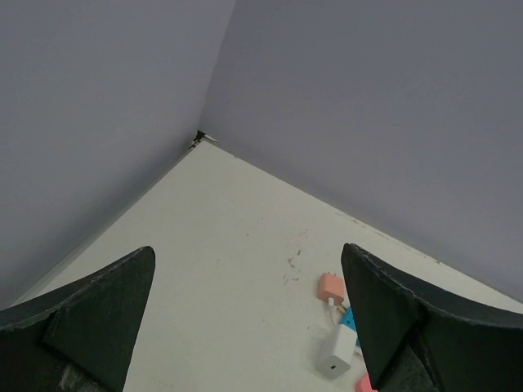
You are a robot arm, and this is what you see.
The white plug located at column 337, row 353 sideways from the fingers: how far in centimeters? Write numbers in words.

Right: ten centimetres

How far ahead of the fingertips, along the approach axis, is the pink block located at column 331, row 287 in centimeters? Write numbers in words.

Seventeen centimetres

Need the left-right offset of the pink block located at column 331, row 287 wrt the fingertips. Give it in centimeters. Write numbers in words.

Right: twelve centimetres

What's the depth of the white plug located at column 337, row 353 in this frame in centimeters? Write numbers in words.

Forty-three centimetres

